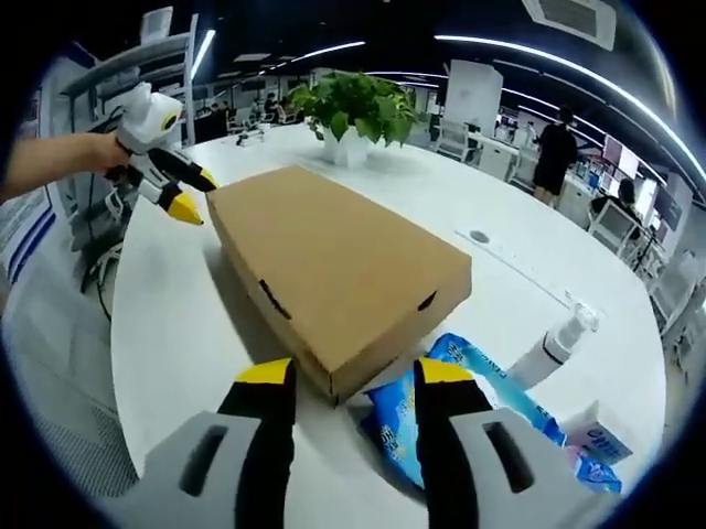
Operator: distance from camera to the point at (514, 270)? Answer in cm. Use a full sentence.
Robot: From the viewpoint of this photo, the point at (514, 270) is 32.3 cm away.
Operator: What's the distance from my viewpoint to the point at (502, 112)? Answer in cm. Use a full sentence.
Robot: The camera is separated from the point at (502, 112) by 398.3 cm.
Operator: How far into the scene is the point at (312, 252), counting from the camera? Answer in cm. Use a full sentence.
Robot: The range from the camera to the point at (312, 252) is 17.2 cm.
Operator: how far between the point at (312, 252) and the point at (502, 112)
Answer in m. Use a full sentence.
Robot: The point at (312, 252) and the point at (502, 112) are 6.434 m apart.
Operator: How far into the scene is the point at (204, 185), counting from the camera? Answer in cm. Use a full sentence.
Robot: Looking through the camera, the point at (204, 185) is about 27.3 cm away.
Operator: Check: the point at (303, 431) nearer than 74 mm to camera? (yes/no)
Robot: No
